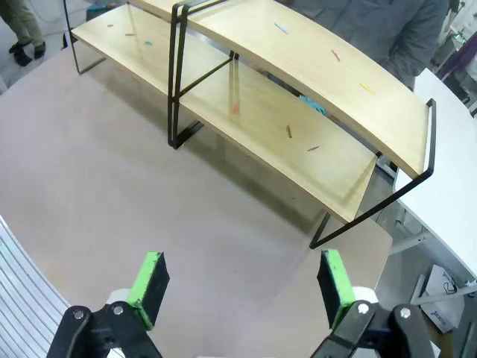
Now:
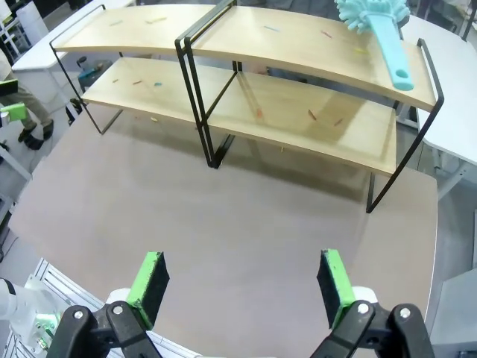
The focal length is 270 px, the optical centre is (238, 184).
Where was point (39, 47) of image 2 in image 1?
out of view
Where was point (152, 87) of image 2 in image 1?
[141, 44]
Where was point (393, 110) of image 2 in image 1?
[375, 157]
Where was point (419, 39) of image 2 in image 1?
[431, 100]
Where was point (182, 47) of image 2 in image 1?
[178, 14]
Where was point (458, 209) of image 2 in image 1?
[404, 268]
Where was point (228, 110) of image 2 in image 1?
[206, 95]
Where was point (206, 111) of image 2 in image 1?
[183, 88]
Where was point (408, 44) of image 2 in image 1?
[417, 99]
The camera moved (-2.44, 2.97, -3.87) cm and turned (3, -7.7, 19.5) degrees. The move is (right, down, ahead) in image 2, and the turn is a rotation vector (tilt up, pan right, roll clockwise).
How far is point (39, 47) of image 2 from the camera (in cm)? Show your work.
Match in image 1: out of view, so can't triangulate
Depth: about 142.5 cm
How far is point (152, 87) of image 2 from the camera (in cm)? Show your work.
Match in image 1: (141, 44)
Lens distortion: too large to triangulate
Depth: about 63.6 cm
